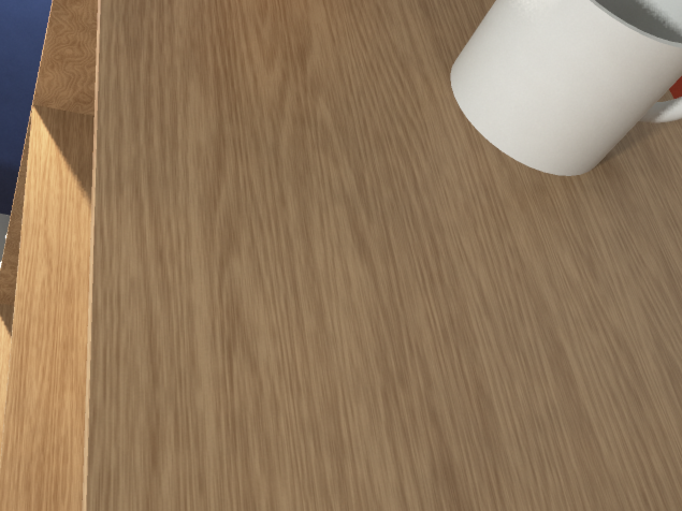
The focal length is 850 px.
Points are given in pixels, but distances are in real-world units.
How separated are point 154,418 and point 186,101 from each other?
0.132 metres

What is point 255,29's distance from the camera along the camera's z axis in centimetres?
36.0

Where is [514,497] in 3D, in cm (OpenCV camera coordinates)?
(5.5, 7.6, 27.0)

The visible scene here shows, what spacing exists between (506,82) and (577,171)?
0.186 feet

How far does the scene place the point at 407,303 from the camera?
11.85 inches

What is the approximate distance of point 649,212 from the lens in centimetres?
39.9

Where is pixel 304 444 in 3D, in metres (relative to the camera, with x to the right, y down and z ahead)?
(-0.011, 0.056, 0.249)

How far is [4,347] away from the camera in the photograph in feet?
2.899

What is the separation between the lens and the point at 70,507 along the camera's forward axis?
51.2 centimetres

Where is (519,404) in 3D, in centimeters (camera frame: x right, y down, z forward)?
(6.1, 5.1, 29.5)

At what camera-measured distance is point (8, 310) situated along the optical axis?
2.986 feet

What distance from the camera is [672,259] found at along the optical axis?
0.384 meters

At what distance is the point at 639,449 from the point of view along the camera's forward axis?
1.002 feet

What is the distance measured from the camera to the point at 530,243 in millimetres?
349
